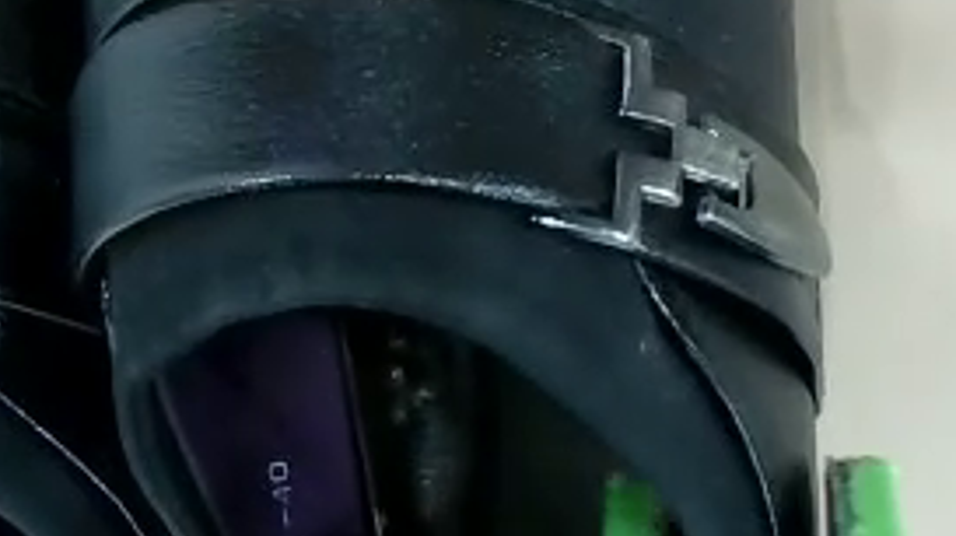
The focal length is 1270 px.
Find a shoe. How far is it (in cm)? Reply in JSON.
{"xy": [449, 201], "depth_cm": 11.8}
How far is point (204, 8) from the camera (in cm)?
12.1
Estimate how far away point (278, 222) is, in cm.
11.5
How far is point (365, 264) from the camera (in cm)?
11.5
